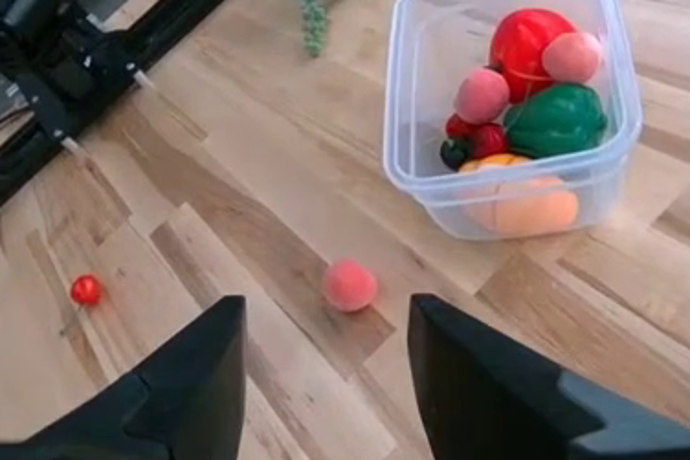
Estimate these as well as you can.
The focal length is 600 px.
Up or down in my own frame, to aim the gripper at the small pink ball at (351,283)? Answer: You'd move down.
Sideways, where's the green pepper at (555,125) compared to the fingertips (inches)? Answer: Something like 5.6 inches right.
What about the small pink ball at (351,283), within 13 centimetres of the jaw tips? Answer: No.
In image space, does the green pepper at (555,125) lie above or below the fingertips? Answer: The green pepper at (555,125) appears above the fingertips in the image.
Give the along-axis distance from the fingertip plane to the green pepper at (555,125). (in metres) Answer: I'd say 0.235 metres.
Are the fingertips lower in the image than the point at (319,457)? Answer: No.
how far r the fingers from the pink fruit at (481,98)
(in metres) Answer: Around 0.295 metres to the pink fruit at (481,98).
